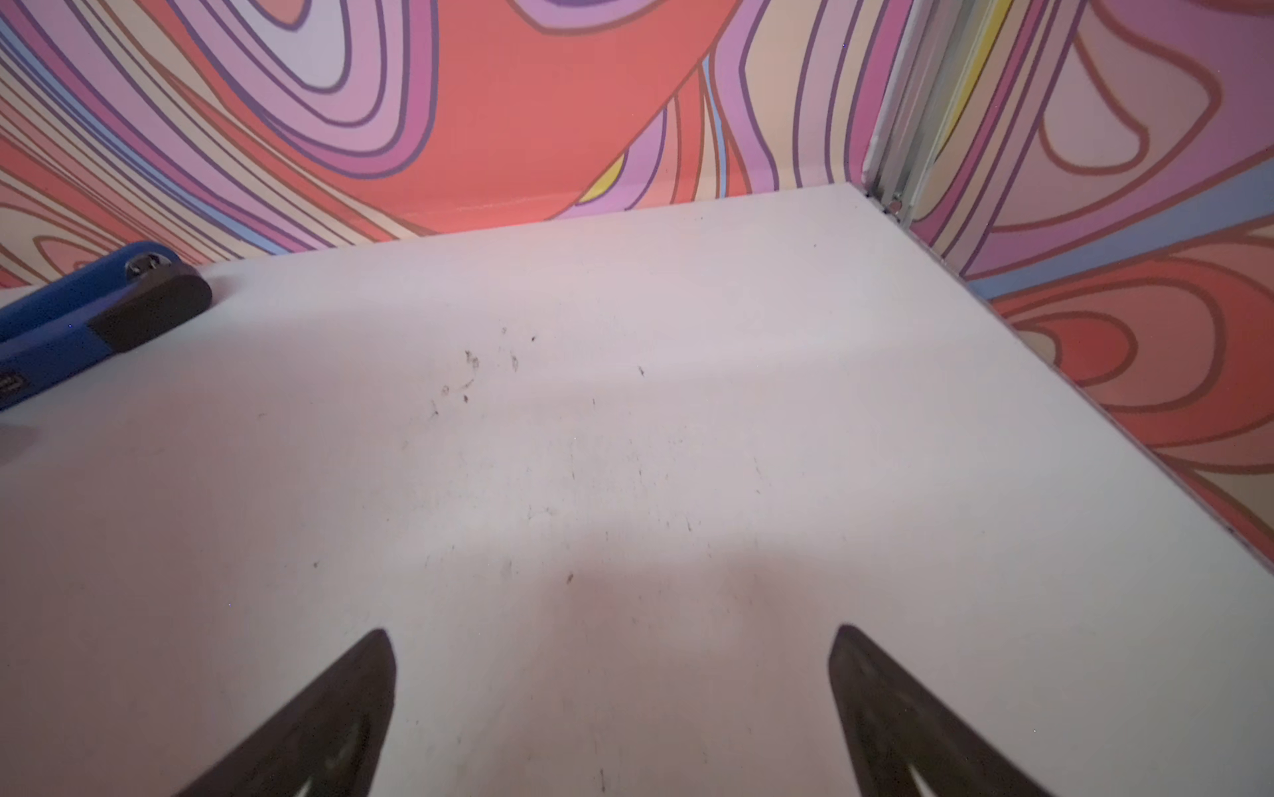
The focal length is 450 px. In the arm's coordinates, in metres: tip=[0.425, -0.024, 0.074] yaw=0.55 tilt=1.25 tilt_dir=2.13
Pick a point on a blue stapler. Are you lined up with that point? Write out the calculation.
Blue stapler: pixel (117, 303)
Where the gripper would land, going straight down: (627, 727)
Offset right in the picture ~ -0.331 m
Offset up in the picture ~ 0.214 m
Picture right, in the arm's axes = (cos(yaw), sin(yaw)) = (cos(0.55), sin(0.55)) = (0.853, 0.523)
Picture up, in the arm's axes = (-sin(yaw), cos(yaw)) = (-0.523, 0.853)
Move = offset right * picture right + offset up * picture up = -0.331 * (0.853, 0.523) + 0.214 * (-0.523, 0.853) = (-0.394, 0.009) m
New position = tip + move = (0.425, -0.024) + (-0.394, 0.009) = (0.031, -0.015) m
Distance to move = sqrt((-0.394)**2 + 0.009**2) = 0.394 m
Lined up (within 0.02 m)? 0.394 >= 0.02, so no
